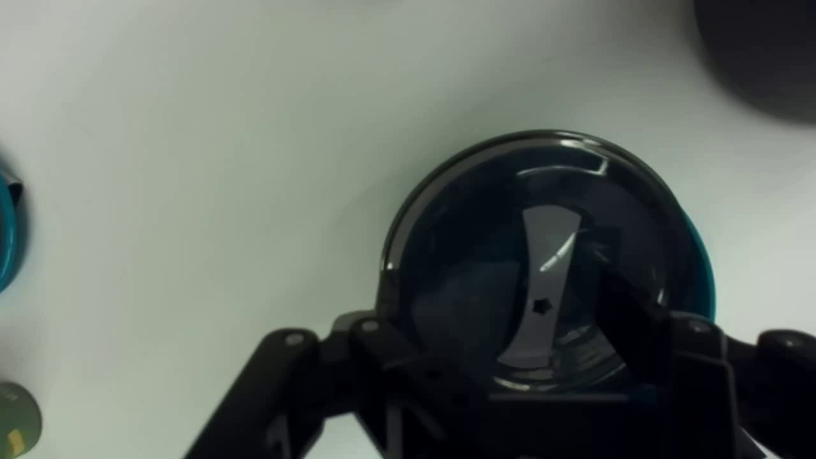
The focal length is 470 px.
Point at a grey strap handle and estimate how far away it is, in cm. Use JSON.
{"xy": [544, 281], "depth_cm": 17.5}
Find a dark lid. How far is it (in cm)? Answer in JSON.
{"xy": [459, 255], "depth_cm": 17.9}
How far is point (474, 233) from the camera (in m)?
0.177
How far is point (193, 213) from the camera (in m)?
0.232
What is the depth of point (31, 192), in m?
0.253
